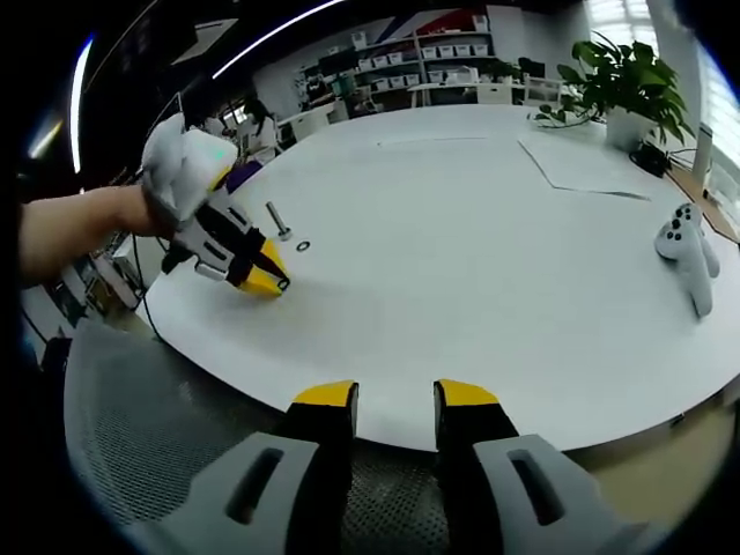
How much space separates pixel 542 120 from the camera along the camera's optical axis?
45.0 centimetres

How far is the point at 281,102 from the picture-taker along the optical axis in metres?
3.87

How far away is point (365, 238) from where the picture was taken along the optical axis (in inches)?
11.10

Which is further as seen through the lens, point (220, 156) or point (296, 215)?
point (296, 215)

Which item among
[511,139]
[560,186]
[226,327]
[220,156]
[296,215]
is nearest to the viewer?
[220,156]

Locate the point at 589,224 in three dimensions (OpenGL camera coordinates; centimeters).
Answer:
(24.6, 6.2, -21.0)

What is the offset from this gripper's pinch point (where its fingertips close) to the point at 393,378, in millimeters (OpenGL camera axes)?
(-4, -16, -33)

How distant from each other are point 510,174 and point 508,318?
26.7 cm

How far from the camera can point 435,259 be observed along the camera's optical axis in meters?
0.23

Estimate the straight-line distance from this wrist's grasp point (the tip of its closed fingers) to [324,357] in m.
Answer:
0.08

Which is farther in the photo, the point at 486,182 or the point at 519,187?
the point at 486,182

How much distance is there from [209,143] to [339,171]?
14.41 inches

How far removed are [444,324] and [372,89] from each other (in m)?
5.77

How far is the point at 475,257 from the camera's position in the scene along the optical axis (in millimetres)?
220

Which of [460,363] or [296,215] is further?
[296,215]

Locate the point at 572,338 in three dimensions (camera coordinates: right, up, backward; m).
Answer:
(0.143, -0.046, -0.139)

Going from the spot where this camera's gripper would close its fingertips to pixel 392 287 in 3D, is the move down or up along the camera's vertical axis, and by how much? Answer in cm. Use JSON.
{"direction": "up", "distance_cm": 4.6}

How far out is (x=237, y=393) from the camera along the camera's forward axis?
0.576ft

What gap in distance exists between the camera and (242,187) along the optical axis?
26.07 inches

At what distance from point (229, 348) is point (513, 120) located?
0.87 meters

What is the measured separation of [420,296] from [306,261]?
14.7 cm

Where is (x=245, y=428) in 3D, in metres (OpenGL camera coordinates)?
(-0.116, -0.127, -0.151)

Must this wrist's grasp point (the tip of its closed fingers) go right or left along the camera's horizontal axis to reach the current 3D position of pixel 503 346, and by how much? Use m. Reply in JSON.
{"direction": "right", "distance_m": 0.075}

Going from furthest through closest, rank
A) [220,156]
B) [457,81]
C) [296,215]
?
[457,81] > [296,215] > [220,156]

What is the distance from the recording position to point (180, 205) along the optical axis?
0.424 feet

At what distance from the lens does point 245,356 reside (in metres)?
0.20

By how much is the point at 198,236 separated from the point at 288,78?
5.79 m
